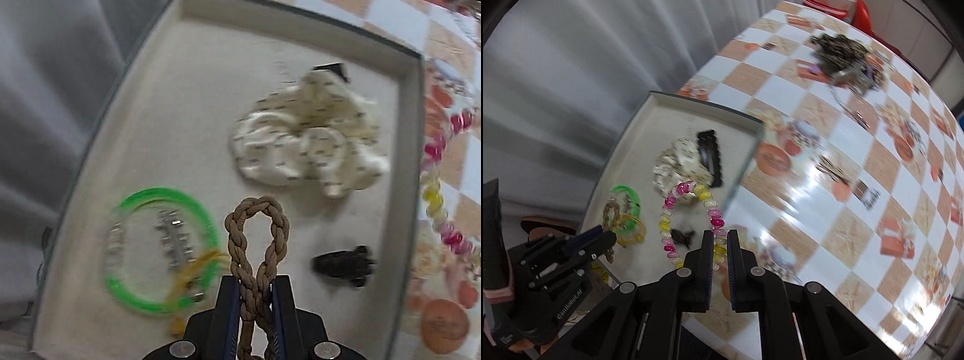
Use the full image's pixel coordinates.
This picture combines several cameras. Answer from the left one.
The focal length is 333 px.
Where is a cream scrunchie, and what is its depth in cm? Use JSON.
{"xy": [307, 140], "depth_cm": 19.9}
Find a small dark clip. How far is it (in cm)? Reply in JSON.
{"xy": [345, 266], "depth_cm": 19.7}
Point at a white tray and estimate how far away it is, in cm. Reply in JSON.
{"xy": [156, 92], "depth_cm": 23.5}
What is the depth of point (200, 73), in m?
0.242
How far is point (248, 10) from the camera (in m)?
0.240
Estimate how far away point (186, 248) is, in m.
0.204
